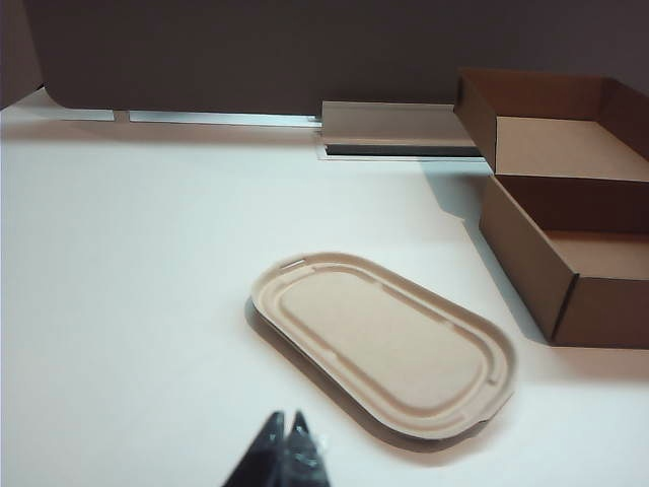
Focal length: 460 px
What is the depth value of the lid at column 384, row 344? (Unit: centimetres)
32.4
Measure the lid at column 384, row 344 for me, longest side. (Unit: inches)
7.7
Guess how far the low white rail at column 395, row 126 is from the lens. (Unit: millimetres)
748
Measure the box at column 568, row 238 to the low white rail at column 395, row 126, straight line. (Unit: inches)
13.9
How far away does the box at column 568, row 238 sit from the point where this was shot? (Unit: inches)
19.1
